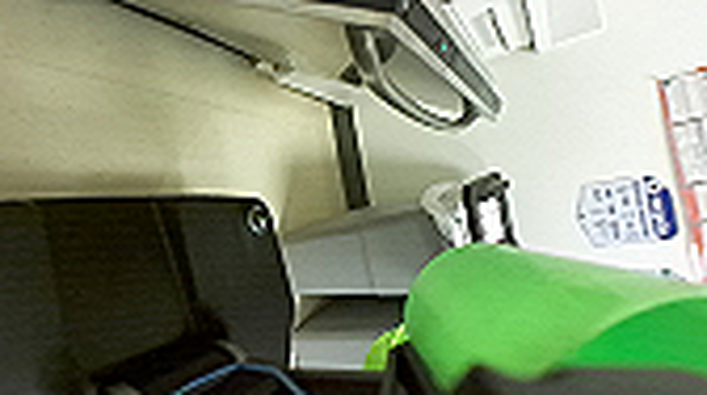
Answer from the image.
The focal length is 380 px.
the surface at <502, 174> depth value = 1.359 m.
distance from camera to the surface at <174, 220> = 0.648 m.
the surface at <675, 81> depth estimate = 1.105 m.
the surface at <284, 86> z distance from camera = 1.431 m.
further back: the surface at <170, 296> or the surface at <599, 73> = The surface at <599, 73>.
the surface at <132, 111> depth (from camera) = 0.913 m.
